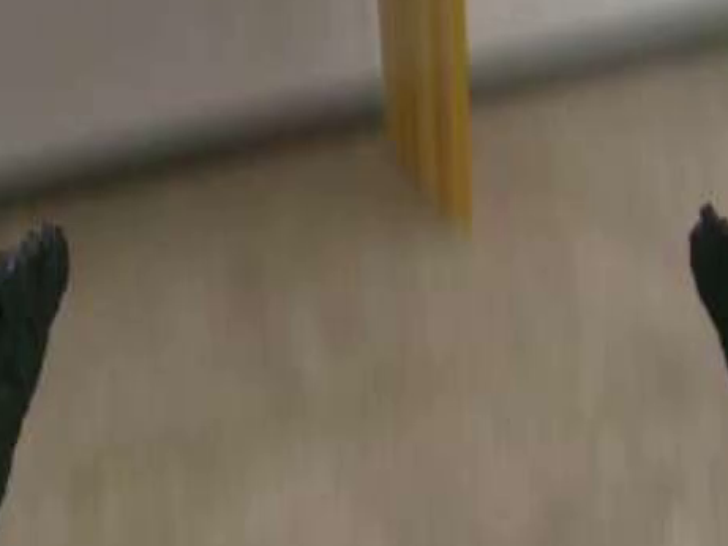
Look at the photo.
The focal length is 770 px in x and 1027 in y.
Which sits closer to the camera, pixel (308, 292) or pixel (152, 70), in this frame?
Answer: Pixel (308, 292) is in front.
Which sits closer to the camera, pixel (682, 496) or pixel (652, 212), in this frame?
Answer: Pixel (682, 496) is in front.
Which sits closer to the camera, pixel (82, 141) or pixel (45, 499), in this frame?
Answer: Pixel (45, 499) is in front.
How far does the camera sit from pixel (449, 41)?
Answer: 44.5 inches.
